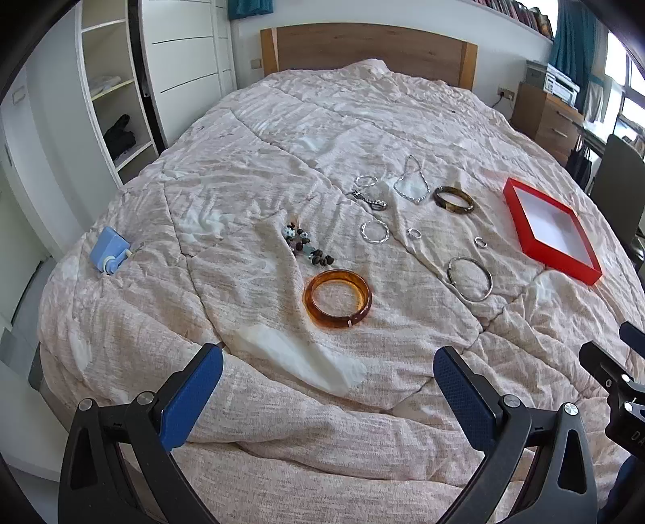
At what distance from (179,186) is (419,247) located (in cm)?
46.7

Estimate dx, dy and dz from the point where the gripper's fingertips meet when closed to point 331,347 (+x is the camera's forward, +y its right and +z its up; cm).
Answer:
(10.5, 0.4, -3.6)

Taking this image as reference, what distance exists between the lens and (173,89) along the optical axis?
822mm

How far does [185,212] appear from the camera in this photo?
1.219ft

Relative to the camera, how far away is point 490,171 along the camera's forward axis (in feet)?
1.486

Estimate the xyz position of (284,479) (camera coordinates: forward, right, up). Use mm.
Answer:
(135, -32, -150)

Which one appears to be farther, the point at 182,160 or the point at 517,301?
the point at 182,160

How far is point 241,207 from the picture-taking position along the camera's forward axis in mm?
366

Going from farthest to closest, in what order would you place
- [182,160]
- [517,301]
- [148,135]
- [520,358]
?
[148,135], [182,160], [517,301], [520,358]

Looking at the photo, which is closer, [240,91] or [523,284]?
[523,284]

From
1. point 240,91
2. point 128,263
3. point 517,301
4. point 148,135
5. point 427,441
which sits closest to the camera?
point 427,441

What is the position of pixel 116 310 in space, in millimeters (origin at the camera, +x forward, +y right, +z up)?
(235, -277, -46)

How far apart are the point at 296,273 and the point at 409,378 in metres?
0.173

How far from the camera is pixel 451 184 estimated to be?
40.7 cm

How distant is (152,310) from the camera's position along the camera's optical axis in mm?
267

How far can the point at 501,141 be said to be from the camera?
0.662m

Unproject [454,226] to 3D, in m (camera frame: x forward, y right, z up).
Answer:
(0.337, 0.192, 0.073)

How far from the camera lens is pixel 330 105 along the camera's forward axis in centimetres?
77.5

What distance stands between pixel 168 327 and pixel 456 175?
550mm

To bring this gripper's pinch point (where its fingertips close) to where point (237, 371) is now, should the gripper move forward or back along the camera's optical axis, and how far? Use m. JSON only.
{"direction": "forward", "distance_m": 0.066}

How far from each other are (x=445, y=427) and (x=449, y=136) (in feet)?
2.444

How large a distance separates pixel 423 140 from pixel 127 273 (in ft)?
2.382

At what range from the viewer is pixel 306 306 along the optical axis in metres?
0.271

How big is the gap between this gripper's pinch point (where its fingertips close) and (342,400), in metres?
0.109

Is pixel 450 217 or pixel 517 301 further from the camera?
pixel 450 217

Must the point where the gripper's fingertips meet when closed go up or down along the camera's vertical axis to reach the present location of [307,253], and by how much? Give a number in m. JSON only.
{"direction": "up", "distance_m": 0.062}

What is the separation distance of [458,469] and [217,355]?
0.216 meters
